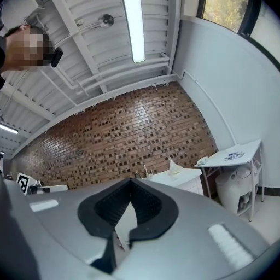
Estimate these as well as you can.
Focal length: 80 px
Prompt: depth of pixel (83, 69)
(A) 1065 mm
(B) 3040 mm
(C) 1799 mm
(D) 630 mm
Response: (A)

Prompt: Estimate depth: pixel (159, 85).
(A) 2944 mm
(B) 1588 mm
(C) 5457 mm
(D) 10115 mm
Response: (B)

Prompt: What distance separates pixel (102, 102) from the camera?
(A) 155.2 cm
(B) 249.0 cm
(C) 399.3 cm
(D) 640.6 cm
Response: (A)

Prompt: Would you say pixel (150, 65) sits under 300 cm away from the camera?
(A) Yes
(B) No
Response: (A)

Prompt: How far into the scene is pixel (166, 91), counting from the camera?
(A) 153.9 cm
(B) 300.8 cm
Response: (A)

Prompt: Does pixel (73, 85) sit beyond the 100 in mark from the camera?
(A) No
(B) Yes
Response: (A)

